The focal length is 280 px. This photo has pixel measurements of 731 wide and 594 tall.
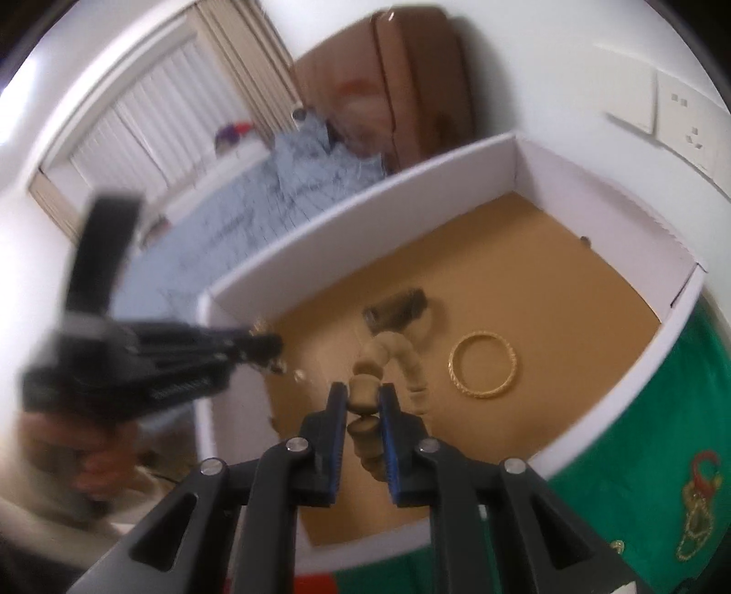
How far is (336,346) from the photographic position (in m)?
0.314

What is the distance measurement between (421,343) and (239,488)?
23.7 cm

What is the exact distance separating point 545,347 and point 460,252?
154 mm

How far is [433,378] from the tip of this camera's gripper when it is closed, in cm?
14.3

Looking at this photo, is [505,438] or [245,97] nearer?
[505,438]

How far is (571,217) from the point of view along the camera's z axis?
0.264m

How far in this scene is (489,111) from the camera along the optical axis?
1.228 feet

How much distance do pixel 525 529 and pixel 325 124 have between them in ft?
5.239

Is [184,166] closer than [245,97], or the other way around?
[245,97]

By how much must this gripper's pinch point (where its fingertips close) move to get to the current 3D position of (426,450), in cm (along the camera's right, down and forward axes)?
(1.7, 0.2, -5.7)

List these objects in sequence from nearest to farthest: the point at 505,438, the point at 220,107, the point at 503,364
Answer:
the point at 505,438 → the point at 503,364 → the point at 220,107

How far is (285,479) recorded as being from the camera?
2.47 inches

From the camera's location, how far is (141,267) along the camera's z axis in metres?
1.696

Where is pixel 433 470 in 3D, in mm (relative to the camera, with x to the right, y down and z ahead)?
(20, 42, 66)

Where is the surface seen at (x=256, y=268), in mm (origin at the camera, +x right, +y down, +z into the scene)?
(-116, -53, 296)

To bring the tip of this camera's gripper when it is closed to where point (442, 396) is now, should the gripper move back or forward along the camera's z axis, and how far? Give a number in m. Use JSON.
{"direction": "forward", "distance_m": 0.112}

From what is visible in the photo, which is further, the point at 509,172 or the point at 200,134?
the point at 200,134

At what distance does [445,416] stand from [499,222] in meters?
0.256

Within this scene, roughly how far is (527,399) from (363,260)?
0.245 metres

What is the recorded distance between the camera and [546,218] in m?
0.300

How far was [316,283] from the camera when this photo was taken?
1.140 ft

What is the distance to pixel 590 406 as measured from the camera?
17.9 cm

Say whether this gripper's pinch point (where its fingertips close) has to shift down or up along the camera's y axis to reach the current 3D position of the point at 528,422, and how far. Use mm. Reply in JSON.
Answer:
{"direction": "down", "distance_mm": 55}

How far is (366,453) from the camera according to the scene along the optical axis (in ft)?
0.377

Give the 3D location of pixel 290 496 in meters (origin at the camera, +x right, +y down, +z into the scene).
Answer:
(-0.018, 0.047, 0.060)

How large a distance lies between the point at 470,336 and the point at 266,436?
230 mm

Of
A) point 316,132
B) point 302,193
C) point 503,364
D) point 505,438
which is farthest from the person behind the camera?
point 316,132
